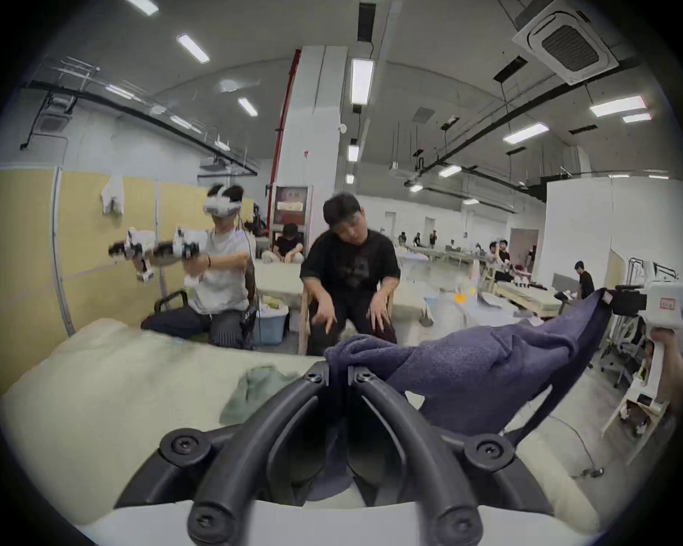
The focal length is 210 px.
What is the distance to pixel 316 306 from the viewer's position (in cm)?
119.5

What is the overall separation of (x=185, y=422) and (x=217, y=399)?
4.96 inches

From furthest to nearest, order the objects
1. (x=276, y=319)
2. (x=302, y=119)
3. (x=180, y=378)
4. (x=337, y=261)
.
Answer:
(x=302, y=119) > (x=276, y=319) > (x=337, y=261) > (x=180, y=378)

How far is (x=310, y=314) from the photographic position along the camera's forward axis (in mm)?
1217

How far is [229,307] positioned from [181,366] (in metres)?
0.515

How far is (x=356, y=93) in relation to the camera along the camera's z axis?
2748mm

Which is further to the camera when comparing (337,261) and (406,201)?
(406,201)

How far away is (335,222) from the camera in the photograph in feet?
3.322

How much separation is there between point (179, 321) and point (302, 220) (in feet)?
9.390

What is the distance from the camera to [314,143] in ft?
11.040

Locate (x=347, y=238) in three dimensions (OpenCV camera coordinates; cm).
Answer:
(3.4, -18.2, 110.5)

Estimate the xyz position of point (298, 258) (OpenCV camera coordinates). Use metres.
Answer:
(-0.593, -0.208, 2.868)

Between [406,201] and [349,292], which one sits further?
[406,201]

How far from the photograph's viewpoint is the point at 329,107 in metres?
3.191

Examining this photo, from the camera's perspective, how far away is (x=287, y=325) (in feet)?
5.335

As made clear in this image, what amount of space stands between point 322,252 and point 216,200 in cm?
68.0

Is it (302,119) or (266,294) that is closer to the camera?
(266,294)

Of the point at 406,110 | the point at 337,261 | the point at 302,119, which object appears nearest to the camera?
the point at 337,261

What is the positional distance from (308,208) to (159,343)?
312.1 cm

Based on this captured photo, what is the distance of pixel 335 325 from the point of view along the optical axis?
1.074 metres

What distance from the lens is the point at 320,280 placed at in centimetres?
121.2

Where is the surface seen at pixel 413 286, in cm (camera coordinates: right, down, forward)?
(70.5, 13.5, 199.0)

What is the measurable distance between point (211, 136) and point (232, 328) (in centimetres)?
930.7
